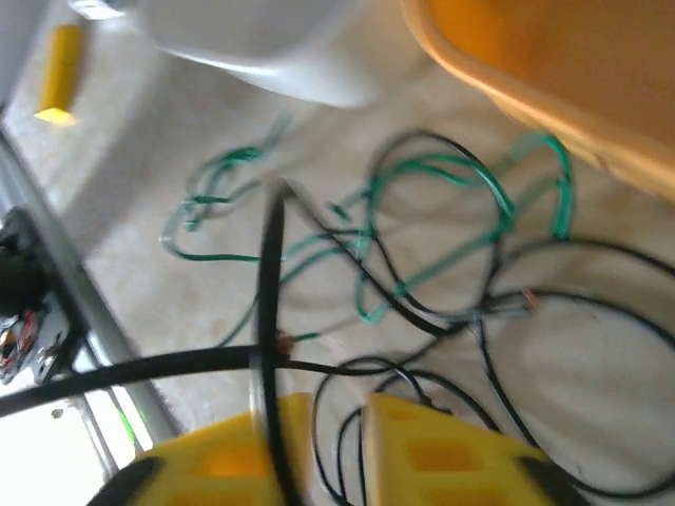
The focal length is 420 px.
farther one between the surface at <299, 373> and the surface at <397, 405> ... The surface at <299, 373>.
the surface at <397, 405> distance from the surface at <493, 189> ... 4.6 inches.
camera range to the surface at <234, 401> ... 9.2 inches.
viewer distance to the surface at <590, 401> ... 5.6 inches.
